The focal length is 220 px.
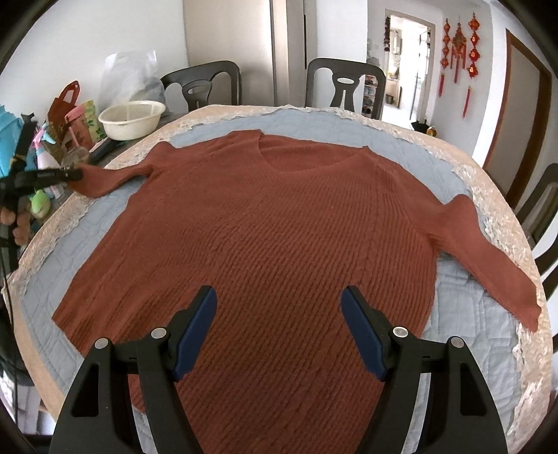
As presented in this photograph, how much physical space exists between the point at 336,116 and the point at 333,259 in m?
0.429

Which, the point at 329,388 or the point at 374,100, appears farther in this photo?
the point at 374,100

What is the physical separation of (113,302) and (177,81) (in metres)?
0.936

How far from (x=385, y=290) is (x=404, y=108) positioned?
4553 millimetres

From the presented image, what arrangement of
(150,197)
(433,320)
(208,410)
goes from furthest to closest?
(150,197)
(433,320)
(208,410)

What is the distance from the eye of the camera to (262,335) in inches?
4.79

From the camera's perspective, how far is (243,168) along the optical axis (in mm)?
260

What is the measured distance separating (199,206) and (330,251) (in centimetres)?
13.7

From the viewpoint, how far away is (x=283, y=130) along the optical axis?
0.371 metres

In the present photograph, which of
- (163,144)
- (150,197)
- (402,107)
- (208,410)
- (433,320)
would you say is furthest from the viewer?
(402,107)

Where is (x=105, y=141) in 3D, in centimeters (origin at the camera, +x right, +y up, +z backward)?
(-51.9, 28.3, -45.1)

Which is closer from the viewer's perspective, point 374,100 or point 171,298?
point 171,298

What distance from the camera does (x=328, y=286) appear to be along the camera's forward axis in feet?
0.457

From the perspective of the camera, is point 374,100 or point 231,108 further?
point 374,100

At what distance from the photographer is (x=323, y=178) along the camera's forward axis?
0.240 meters

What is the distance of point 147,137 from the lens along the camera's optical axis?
17.66 inches

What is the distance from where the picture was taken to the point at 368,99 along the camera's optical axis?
230.1cm

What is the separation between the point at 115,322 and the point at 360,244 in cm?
21.1

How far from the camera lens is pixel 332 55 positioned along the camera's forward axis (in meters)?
1.298

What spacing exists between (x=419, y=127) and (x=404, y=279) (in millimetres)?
3465

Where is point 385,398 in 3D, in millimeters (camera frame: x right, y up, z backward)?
(31, -47, -42)

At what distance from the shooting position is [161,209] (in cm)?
20.7

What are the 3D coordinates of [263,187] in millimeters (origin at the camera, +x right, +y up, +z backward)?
(-14, 51, -232)
